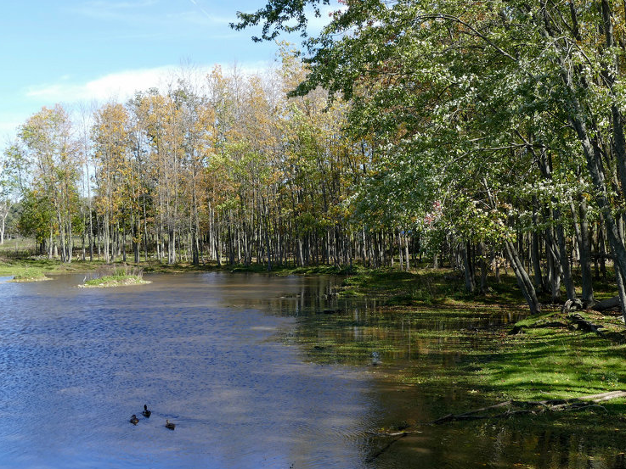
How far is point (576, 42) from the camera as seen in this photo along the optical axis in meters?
14.4

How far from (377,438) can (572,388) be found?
4841mm

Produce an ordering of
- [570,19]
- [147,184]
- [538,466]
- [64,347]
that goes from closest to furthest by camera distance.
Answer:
[538,466] < [570,19] < [64,347] < [147,184]

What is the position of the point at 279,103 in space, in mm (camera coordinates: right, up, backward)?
(-3151, 12332, -58939)

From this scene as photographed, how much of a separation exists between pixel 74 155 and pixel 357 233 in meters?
36.9

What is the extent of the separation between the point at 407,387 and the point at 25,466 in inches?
317

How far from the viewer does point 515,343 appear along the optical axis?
1910 cm

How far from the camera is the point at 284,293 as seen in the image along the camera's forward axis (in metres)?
41.0

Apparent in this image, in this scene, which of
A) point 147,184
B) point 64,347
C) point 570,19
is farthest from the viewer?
point 147,184

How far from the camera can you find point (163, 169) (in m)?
71.1

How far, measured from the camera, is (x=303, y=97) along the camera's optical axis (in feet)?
177

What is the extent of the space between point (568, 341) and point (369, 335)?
23.8ft

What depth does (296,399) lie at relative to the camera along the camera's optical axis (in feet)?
48.0

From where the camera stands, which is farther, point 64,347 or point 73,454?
point 64,347

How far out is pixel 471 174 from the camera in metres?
17.9

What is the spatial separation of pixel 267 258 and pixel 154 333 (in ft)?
143

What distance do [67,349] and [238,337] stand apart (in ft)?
19.5

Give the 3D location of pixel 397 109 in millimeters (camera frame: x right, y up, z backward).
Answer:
(2669, 3957, -19590)

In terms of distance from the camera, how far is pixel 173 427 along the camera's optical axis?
42.0 feet

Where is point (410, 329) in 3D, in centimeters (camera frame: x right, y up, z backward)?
(376, -363, -2409)

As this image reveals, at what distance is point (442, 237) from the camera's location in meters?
25.1

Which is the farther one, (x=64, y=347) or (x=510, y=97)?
(x=64, y=347)

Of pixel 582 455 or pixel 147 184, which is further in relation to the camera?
pixel 147 184
